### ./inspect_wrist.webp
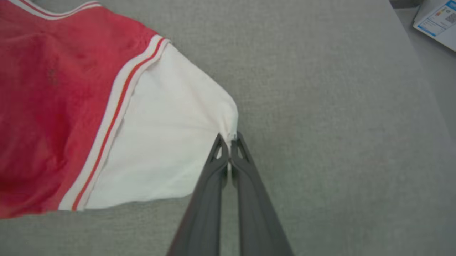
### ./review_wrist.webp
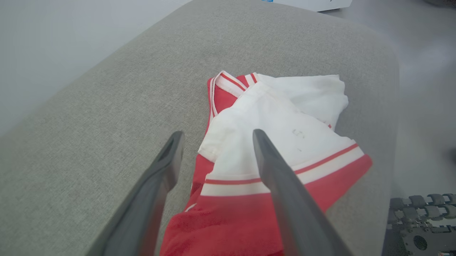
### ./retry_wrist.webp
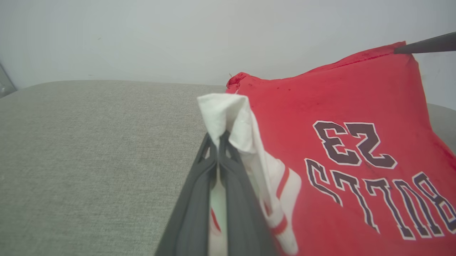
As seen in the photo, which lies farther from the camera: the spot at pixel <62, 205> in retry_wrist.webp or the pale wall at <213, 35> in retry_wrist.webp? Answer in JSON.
{"result": "pale wall at <213, 35> in retry_wrist.webp"}
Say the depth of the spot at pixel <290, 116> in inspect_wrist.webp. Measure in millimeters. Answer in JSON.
{"result_mm": 142}
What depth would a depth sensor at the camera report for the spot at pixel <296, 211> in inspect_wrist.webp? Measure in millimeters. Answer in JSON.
{"result_mm": 131}
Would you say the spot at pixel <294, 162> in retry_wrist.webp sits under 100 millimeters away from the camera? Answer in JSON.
{"result": false}
